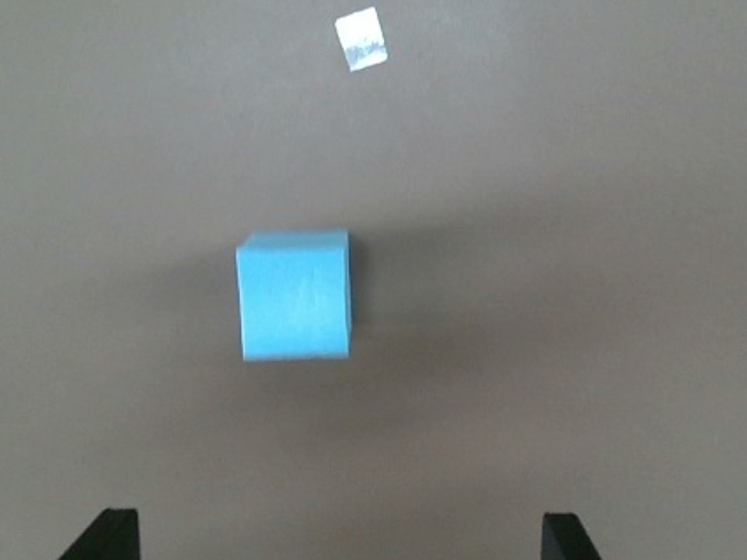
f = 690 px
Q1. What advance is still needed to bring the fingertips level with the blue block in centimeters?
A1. 22.2

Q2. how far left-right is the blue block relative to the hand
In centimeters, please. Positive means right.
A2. -4.2

